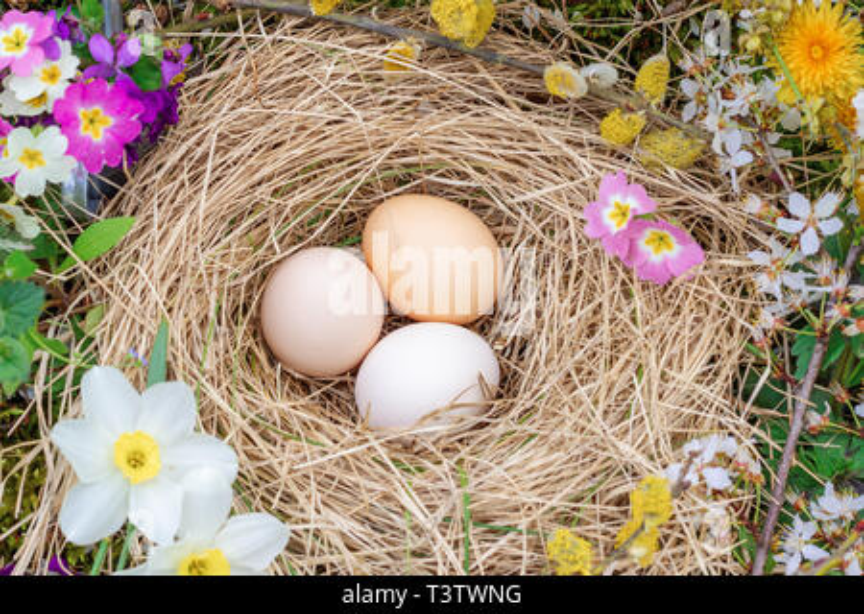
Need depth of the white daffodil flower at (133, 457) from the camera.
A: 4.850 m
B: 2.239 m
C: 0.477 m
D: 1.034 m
C
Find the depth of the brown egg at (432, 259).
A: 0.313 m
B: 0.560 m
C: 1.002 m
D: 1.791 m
B
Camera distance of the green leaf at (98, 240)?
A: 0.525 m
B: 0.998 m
A
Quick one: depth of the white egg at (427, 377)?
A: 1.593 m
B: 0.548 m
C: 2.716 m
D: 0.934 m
B
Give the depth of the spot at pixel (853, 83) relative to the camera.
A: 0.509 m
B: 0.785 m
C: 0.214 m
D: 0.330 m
A
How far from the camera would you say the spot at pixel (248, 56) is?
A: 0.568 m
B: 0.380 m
A
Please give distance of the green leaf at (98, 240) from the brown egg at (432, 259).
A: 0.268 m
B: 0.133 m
B
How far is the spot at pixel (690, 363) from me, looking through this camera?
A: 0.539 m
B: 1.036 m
A
